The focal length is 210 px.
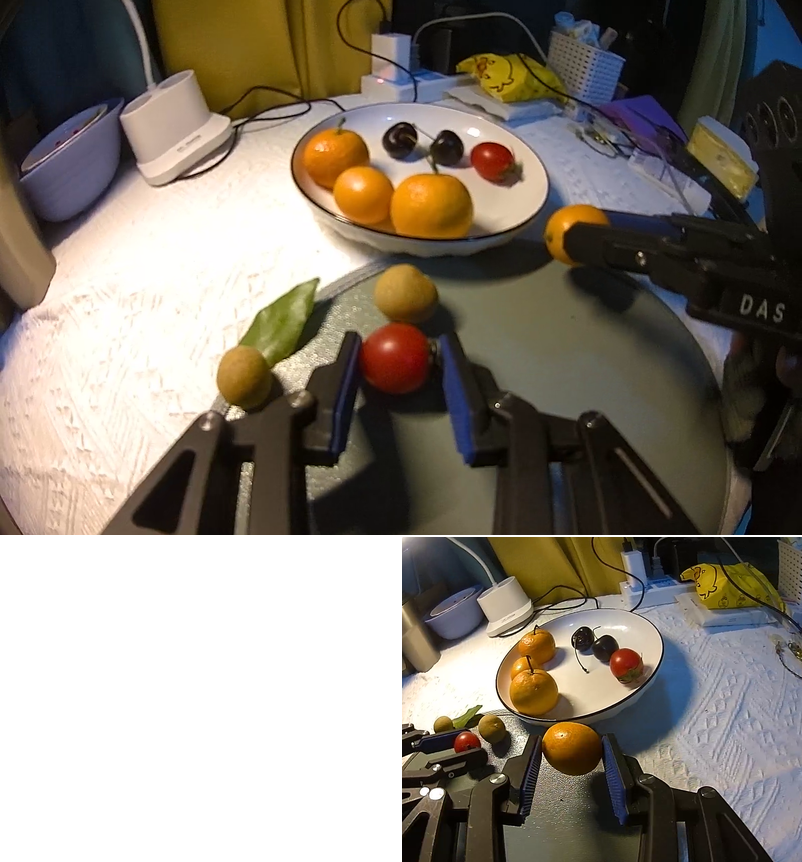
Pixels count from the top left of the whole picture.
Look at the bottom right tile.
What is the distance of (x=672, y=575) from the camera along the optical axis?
297mm

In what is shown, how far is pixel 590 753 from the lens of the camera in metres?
0.114

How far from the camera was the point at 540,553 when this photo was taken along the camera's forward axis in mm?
296

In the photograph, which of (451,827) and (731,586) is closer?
(451,827)

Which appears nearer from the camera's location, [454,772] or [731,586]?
[454,772]

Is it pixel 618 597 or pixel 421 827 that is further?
pixel 618 597

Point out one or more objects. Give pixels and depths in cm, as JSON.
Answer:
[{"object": "charger", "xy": [634, 564], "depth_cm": 26.9}, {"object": "pale bowl", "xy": [455, 616], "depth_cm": 31.2}, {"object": "dark round mat", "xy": [574, 853], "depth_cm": 10.8}, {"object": "metal tumbler", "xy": [411, 638], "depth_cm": 25.6}, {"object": "yellow packet", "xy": [724, 588], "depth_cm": 19.5}, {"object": "loose orange", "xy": [571, 748], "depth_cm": 11.0}]

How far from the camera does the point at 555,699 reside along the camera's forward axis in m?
0.179

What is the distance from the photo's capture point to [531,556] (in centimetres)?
30.1

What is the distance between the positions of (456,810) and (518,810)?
0.026 meters

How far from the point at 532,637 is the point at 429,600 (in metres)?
0.389

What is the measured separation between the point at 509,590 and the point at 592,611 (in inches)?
7.70

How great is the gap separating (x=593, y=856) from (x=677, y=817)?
0.070 m

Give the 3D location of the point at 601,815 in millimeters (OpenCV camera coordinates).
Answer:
(2, 77, 125)

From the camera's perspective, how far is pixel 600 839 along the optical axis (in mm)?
113

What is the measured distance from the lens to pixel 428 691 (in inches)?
10.41

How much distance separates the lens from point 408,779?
3.52 inches

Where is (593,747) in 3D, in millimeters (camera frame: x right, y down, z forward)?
(-5, 27, 115)
